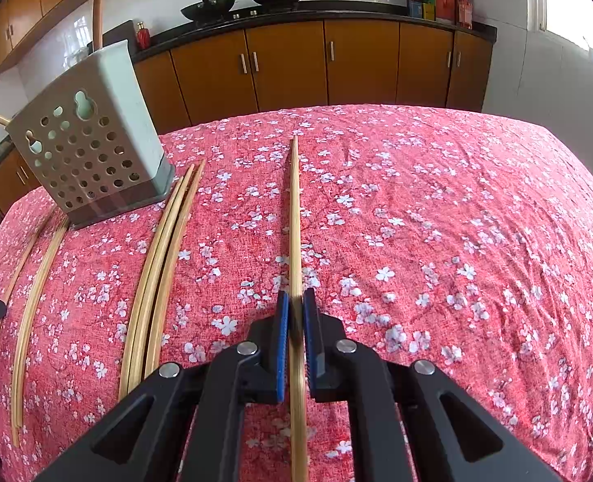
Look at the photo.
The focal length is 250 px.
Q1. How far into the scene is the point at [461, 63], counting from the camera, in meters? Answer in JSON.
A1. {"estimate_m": 1.015}

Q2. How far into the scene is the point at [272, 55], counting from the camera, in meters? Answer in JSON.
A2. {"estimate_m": 0.988}

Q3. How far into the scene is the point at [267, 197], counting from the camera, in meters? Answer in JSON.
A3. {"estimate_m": 0.190}

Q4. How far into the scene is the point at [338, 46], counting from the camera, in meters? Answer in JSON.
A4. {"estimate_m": 0.982}

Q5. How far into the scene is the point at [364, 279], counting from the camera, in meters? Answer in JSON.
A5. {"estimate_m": 0.137}

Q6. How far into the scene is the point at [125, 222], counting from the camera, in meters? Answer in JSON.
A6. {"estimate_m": 0.191}

